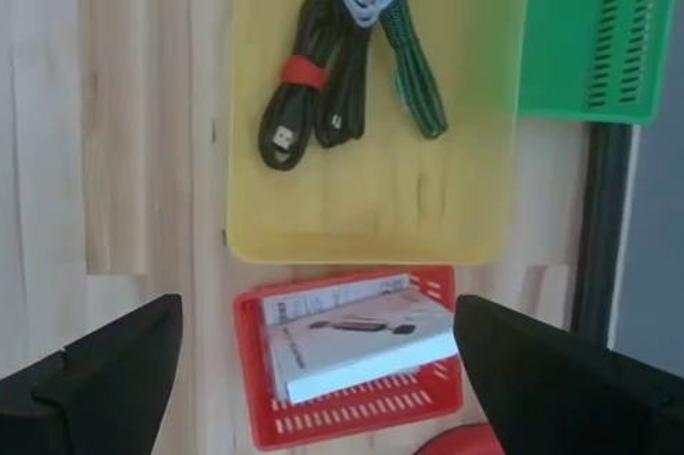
How big is the sideways gap from the hand to the red basket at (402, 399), and which way in centimeters?
Answer:
right by 8.4
how far ahead of the gripper tips is the red basket along its axis
[centimeters] Digits only.
Answer:
18.3
Figure out if the end effector must move up or down in its own image frame to point at the red basket.
Answer:
down
